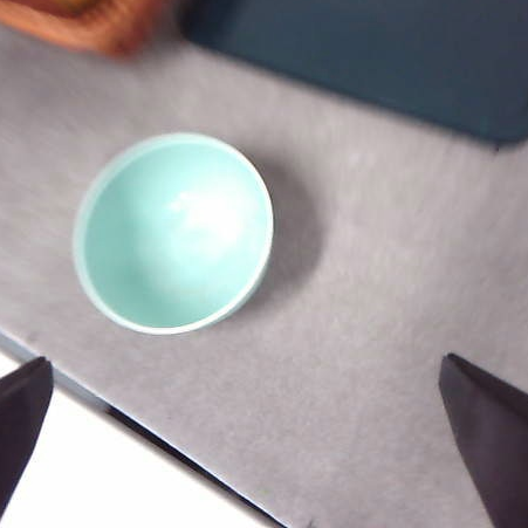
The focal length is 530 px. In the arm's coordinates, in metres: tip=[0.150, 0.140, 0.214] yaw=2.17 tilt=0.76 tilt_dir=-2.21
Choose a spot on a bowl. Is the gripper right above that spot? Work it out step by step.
Bowl: at (173, 233)
Spot straight below the gripper: (346, 409)
Gap right in the image ~ -0.106 m
Gap up in the image ~ 0.110 m
Image right, in the arm's axes = (cos(yaw), sin(yaw)) = (cos(2.17), sin(2.17)) = (-0.564, 0.826)
Image up, in the arm's axes = (-sin(yaw), cos(yaw)) = (-0.826, -0.564)
Move = gap right * image right + gap up * image up = -0.106 * (-0.564, 0.826) + 0.110 * (-0.826, -0.564) = (-0.031, -0.150) m
Target = tip + move = (0.150, 0.140) + (-0.031, -0.150) = (0.119, -0.010) m
Distance to move = sqrt((-0.031)**2 + (-0.150)**2) = 0.153 m
Lined up (within 0.02 m)? 0.153 >= 0.02, so no
